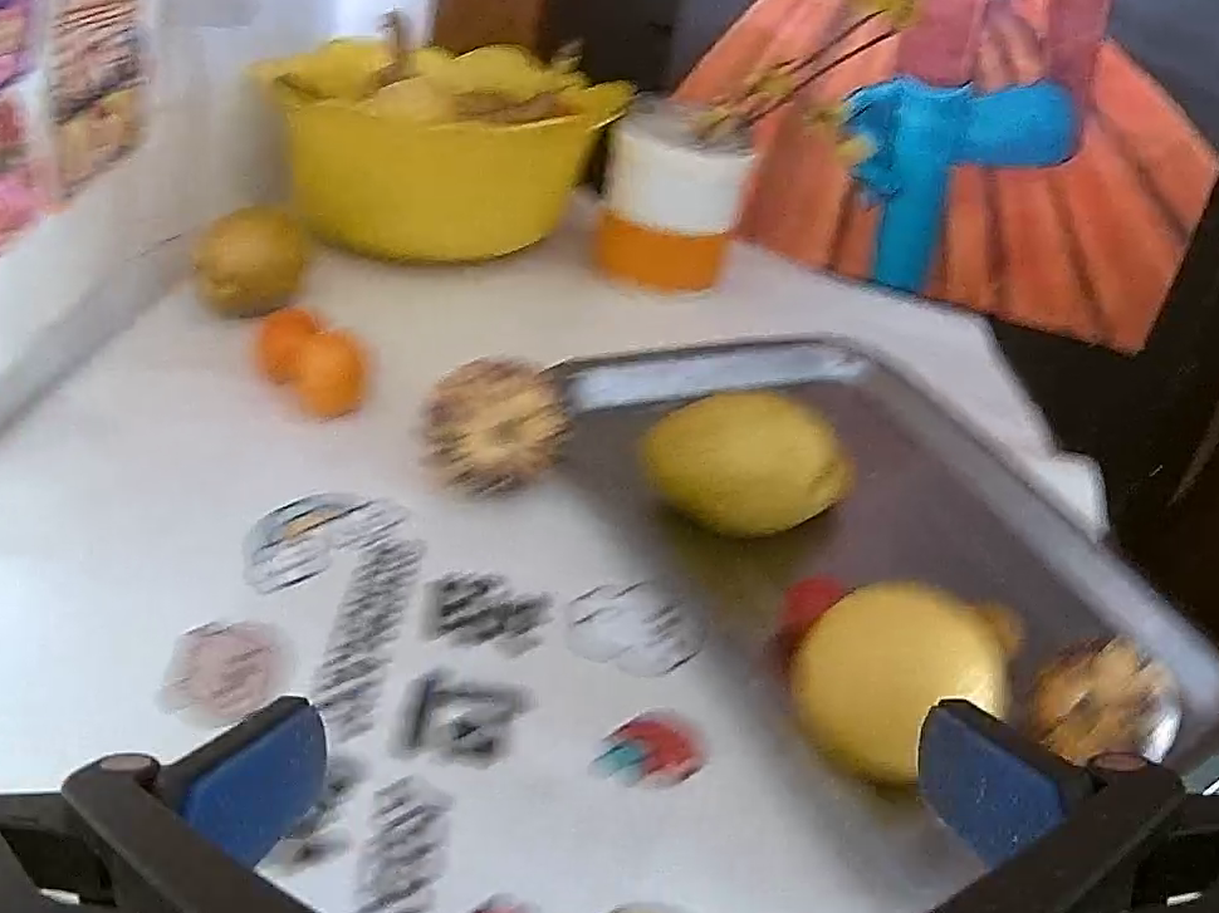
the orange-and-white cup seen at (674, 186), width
77 millimeters wide.

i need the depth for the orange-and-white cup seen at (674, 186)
I'd estimate 490 millimeters.

